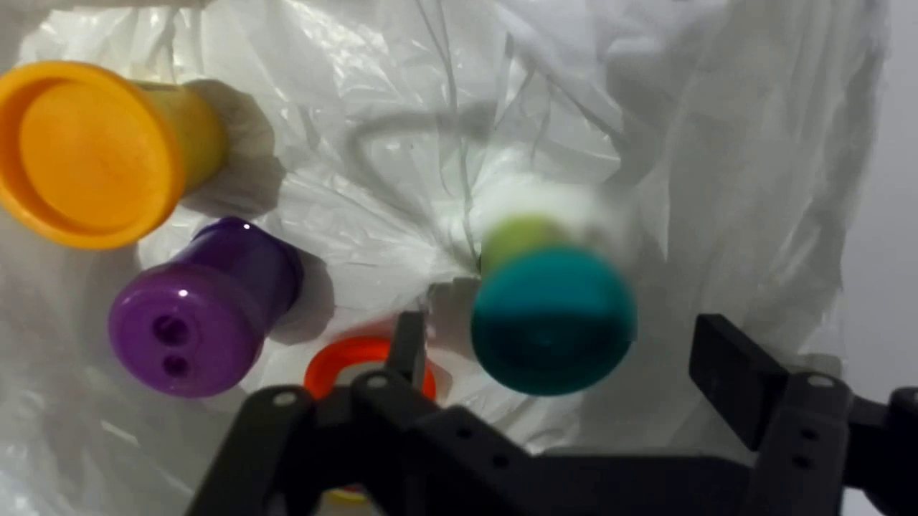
If this photo were rotated 180 degrees, which side of the orange lid at pixel (90,158) would the teal lid at pixel (556,312) be on: right or left?
a. right
b. left
b
Keeping the orange lid at pixel (90,158) visible while masking the teal lid at pixel (556,312), from which side of the image should a card slide in: right or left?
a. left
b. right
b
